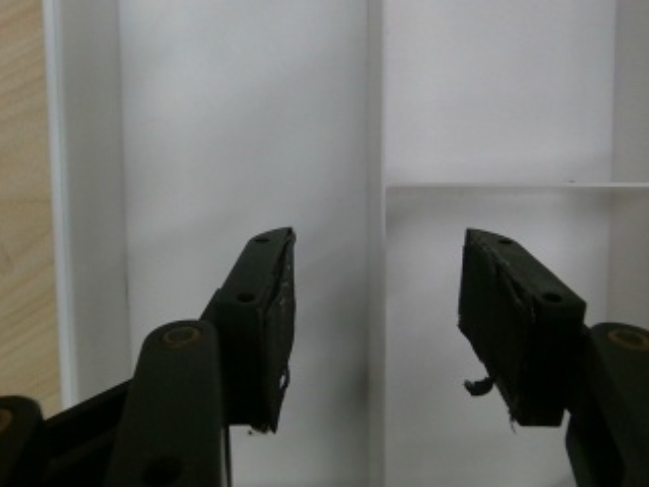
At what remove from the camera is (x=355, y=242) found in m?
0.135

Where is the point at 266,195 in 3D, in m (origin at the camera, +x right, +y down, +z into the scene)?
(-0.017, -0.014, 0.134)

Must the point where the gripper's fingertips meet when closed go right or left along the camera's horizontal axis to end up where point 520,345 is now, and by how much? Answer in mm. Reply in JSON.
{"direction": "right", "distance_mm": 19}

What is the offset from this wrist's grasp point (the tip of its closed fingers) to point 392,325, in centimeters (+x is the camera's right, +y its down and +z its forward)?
(0.7, 1.8, 2.4)

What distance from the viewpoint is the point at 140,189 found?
13.4cm

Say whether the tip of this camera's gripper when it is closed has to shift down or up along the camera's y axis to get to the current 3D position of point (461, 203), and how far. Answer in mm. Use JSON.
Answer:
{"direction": "up", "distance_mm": 20}

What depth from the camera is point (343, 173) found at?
134mm

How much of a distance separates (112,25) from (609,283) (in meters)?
0.171

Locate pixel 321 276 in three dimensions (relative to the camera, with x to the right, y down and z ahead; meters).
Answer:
(-0.001, 0.010, 0.136)

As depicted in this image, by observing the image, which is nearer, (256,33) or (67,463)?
(67,463)

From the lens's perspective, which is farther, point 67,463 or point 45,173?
point 45,173

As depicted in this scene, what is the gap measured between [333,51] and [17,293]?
0.119 metres

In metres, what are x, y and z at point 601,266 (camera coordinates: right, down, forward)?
(0.088, 0.007, 0.135)

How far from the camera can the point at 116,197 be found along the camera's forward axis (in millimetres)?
133

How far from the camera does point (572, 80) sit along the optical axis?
0.131 meters

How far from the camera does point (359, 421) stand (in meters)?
0.139

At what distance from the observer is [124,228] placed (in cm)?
13.5

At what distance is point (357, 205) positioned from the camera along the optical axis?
13.4 cm

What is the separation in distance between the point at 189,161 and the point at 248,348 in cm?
7.9

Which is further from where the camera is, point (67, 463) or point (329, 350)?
point (329, 350)

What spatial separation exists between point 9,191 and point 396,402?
0.133 metres

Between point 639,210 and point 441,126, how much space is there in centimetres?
6.8

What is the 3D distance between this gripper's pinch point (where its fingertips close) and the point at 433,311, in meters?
0.033

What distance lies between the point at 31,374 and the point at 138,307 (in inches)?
1.51

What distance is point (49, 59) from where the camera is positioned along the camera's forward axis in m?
0.131
